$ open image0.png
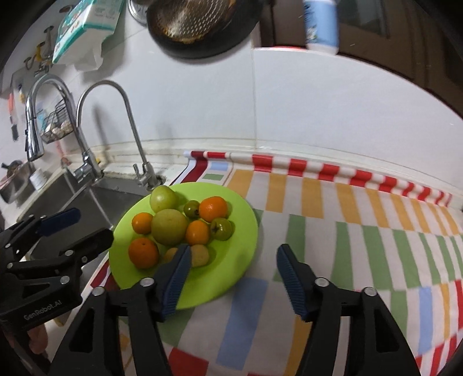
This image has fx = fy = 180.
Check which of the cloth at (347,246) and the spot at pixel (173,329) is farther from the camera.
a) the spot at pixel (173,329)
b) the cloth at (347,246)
b)
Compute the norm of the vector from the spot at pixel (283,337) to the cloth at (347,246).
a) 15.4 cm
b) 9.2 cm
a)
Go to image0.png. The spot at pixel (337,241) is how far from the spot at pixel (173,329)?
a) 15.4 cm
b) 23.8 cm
b)
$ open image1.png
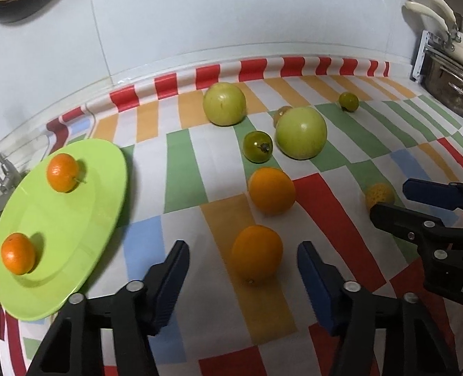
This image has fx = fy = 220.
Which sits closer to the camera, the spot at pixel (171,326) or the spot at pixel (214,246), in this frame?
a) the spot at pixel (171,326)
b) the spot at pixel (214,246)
a)
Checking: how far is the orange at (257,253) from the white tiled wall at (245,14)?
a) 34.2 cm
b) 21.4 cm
a)
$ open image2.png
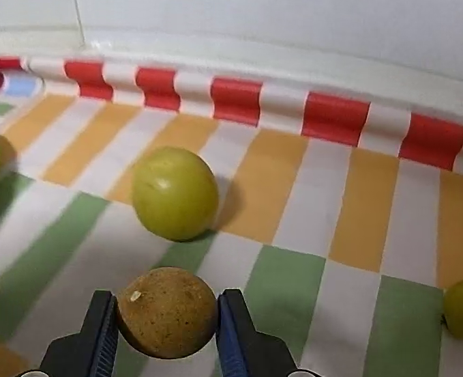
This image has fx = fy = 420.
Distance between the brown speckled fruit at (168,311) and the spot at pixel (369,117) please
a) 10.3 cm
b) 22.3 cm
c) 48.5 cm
b)
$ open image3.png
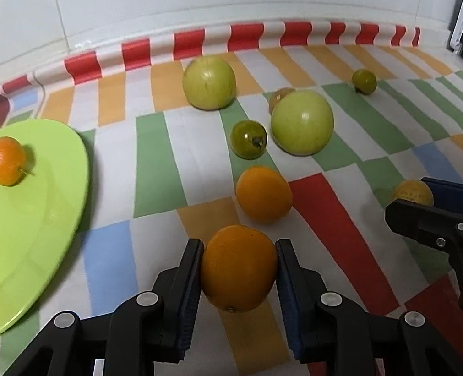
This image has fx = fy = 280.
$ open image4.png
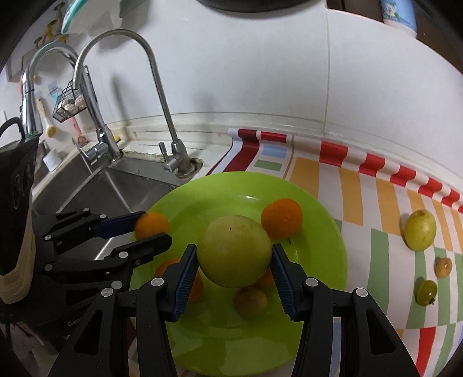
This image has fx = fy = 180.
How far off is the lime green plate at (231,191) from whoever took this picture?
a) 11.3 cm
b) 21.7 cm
b)
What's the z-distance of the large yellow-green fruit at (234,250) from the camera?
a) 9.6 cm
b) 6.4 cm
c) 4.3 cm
a)
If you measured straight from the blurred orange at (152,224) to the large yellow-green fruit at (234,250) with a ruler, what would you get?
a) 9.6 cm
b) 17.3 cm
a)
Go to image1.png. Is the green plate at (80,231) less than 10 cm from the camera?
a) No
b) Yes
a)
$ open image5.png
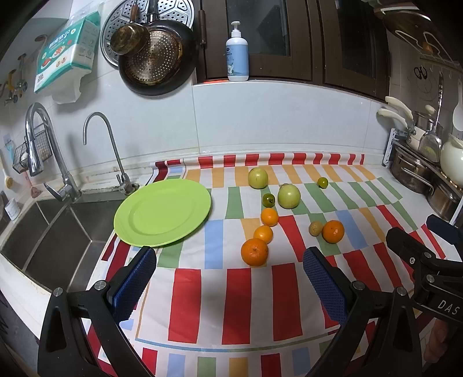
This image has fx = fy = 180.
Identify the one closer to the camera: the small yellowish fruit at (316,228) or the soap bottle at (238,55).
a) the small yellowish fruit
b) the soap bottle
a)
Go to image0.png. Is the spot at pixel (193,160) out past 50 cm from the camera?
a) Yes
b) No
b)
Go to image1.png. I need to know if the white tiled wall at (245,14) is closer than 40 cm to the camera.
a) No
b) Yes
b)
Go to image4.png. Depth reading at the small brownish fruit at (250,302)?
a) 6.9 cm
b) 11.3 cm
b)
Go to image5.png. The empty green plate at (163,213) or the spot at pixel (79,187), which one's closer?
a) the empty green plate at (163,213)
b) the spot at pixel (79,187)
a)
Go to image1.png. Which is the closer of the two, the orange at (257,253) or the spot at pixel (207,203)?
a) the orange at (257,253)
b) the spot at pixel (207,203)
a)
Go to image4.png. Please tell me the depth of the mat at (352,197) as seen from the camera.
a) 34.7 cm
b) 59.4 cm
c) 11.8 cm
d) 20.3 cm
d)
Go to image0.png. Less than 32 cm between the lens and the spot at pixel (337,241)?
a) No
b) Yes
b)
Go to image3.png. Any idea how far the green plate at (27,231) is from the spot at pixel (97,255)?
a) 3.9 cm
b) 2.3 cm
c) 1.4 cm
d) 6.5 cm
d)
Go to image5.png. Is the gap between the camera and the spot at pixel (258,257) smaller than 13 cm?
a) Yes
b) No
b)
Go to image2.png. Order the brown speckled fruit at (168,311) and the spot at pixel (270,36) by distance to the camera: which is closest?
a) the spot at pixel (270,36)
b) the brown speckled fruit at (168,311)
b)
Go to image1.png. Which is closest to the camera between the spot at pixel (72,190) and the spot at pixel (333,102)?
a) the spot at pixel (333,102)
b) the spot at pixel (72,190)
b)
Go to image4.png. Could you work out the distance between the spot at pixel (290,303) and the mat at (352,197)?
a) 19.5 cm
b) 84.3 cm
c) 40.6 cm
a)
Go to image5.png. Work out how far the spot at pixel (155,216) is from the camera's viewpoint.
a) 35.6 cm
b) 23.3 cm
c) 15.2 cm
a)
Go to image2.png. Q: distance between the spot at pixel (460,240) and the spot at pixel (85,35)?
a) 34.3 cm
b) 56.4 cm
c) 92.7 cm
a)
